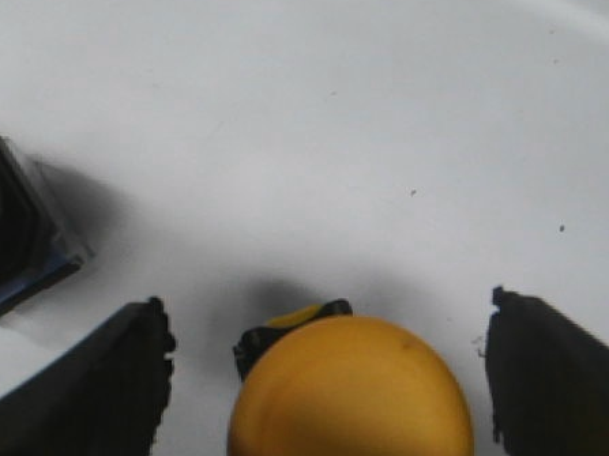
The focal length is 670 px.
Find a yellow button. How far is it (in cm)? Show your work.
Position in the image: (350, 432)
Edge pixels: (230, 422), (472, 422)
Apparent span = 472 - 230 = 242 px
Physical span: about 3.8 cm
Distance from the camera = focal length * physical span / apparent span = 670 * 3.8 / 242 = 10.5 cm
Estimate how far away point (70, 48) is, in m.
0.184
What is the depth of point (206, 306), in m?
0.176
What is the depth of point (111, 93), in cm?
18.3
